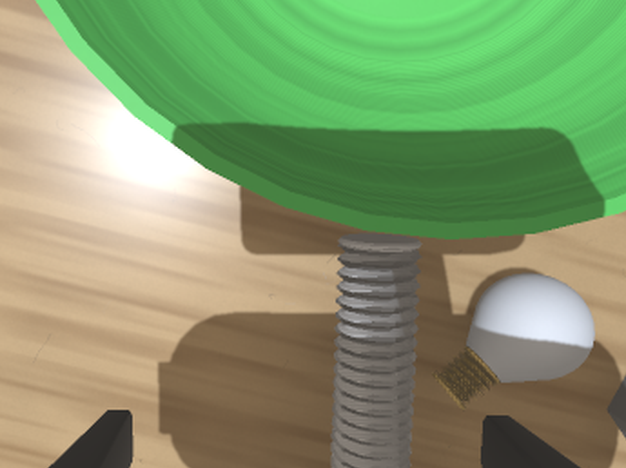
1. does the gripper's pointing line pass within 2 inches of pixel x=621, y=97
No.
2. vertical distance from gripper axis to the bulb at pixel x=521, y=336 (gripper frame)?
The gripper's vertical error to the bulb at pixel x=521, y=336, expressed in its own frame, is 0.8 inches up.
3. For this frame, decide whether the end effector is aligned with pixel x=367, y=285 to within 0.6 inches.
No.
